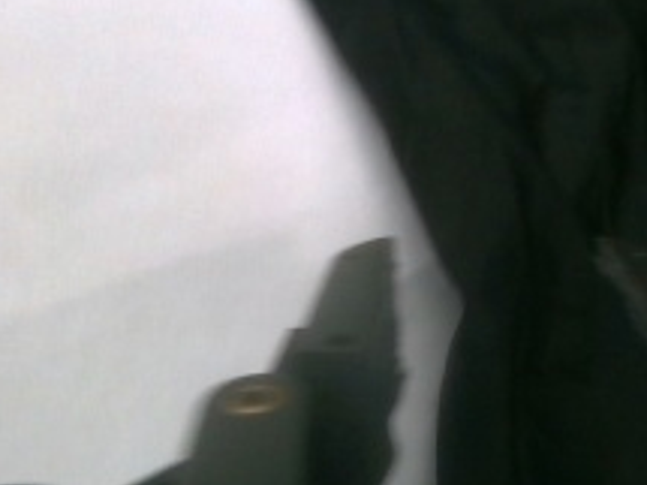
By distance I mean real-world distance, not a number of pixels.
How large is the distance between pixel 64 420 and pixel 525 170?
9.3 cm

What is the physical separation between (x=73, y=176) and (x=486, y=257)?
7.5 centimetres

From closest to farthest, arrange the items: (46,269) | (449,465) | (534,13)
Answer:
(449,465), (46,269), (534,13)

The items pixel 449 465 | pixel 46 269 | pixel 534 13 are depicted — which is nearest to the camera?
pixel 449 465

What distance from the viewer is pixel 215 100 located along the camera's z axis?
13.3cm

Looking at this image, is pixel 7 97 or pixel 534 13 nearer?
pixel 7 97

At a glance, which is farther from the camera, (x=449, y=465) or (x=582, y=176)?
(x=582, y=176)

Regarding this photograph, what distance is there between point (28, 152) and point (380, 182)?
0.06m

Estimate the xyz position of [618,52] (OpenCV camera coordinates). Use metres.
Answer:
(0.073, -0.047, 0.153)

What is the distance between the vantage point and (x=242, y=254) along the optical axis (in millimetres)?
123

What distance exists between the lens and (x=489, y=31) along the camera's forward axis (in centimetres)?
14.8

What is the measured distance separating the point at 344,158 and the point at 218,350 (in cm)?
4.5

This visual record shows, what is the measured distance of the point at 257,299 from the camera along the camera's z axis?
0.396 feet

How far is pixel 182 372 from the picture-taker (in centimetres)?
11.5

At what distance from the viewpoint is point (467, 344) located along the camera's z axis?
0.11m

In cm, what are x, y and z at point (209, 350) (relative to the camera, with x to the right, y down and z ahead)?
(-1.9, 1.9, 11.7)

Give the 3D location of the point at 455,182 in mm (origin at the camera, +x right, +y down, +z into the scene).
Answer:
(26, -12, 123)

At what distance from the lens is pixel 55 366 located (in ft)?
0.37

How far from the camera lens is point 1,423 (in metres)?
0.11

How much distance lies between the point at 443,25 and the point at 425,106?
26 mm

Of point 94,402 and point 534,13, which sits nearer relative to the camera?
point 94,402

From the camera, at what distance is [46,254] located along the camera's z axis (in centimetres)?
11.9
